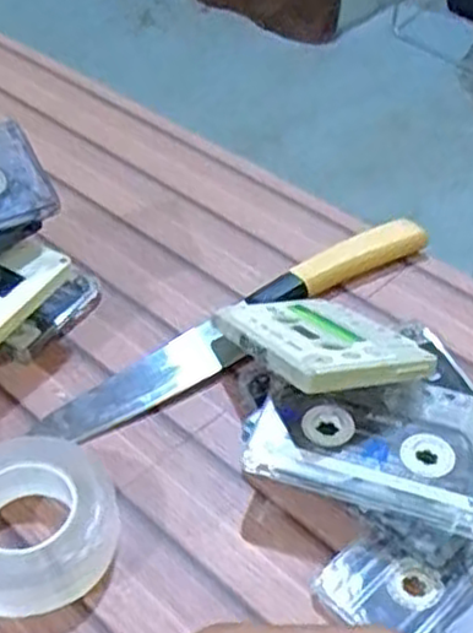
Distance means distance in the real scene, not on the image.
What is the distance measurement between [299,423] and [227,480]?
0.041 m

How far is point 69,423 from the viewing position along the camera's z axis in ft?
1.251

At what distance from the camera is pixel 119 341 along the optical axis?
433 millimetres

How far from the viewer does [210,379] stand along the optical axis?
0.409m

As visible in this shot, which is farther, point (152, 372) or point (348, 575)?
point (152, 372)

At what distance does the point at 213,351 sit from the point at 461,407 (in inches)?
5.02

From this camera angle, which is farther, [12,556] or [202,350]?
[202,350]

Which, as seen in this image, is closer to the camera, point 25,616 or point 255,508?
point 25,616

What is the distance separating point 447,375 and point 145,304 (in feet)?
0.560

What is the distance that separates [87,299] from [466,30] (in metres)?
2.330

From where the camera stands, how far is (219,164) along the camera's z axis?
1.776 ft

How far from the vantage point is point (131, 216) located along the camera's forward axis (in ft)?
1.650

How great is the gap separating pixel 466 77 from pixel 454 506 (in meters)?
2.145

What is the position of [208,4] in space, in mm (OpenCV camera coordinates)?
(-81, -925, 2508)

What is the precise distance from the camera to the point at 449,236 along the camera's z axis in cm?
172.2

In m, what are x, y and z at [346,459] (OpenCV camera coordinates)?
(0.044, 0.057, 0.338)

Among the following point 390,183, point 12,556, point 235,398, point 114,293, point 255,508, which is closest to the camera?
point 12,556

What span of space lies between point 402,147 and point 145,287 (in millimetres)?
1681

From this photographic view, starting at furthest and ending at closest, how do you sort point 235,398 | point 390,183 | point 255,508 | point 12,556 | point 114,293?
point 390,183, point 114,293, point 235,398, point 255,508, point 12,556

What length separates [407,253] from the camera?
0.467 m

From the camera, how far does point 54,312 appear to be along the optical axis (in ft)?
1.416

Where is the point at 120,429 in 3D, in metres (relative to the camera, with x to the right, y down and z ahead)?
(-0.053, 0.052, 0.383)

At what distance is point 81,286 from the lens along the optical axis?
445mm
